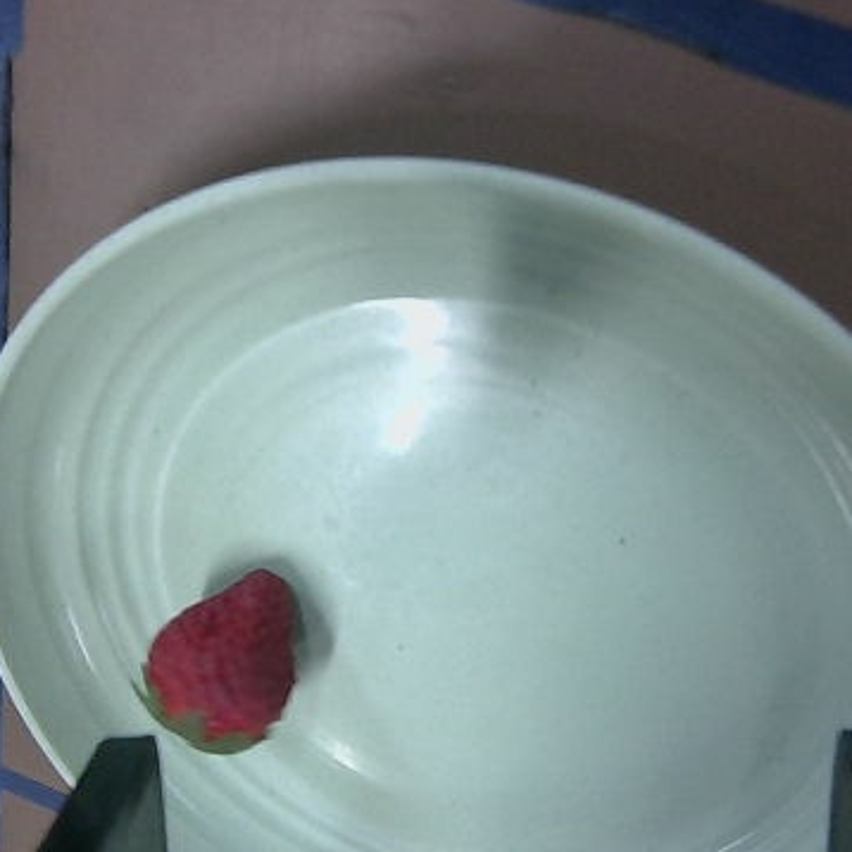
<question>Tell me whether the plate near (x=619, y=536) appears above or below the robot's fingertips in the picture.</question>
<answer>Above</answer>
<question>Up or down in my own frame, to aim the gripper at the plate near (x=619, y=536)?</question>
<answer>Up</answer>
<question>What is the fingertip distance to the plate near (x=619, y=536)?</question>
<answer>Approximately 5.8cm</answer>
